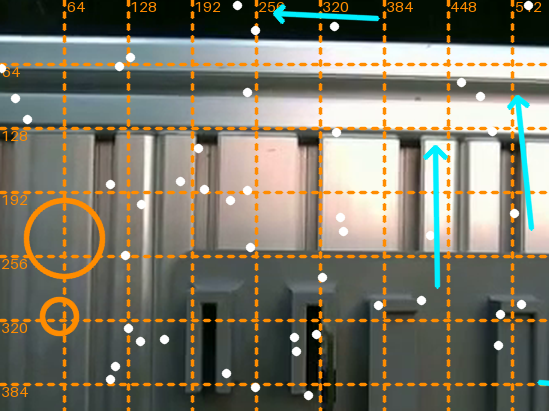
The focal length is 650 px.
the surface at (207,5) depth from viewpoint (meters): 0.92
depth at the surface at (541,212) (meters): 0.25
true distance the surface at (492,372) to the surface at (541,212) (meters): 0.07
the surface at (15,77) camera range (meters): 0.26
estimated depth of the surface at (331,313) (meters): 0.22
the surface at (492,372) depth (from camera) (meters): 0.24
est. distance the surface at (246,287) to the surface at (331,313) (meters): 0.04
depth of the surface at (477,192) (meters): 0.25
